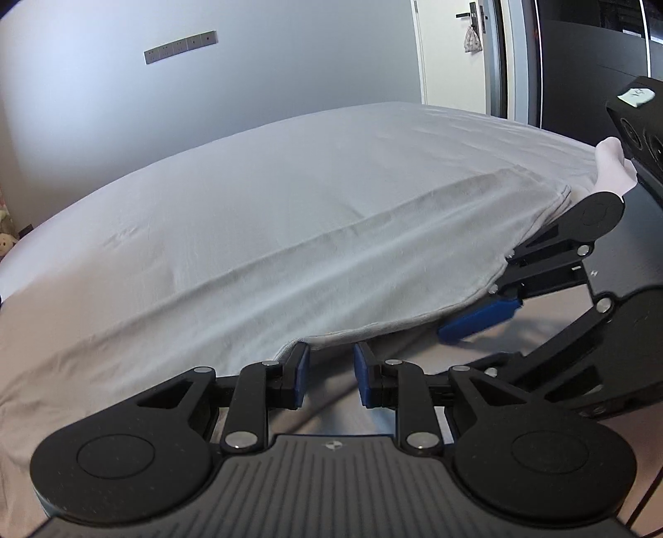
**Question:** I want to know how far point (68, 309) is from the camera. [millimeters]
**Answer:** Around 283 mm.

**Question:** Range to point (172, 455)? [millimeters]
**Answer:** Around 51 mm.

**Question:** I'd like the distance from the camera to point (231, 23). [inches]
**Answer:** Around 50.0 in.

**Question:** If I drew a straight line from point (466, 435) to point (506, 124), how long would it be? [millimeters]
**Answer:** Around 955 mm.

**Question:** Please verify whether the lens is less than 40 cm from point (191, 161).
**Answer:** No.

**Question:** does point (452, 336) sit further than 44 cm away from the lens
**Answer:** No.

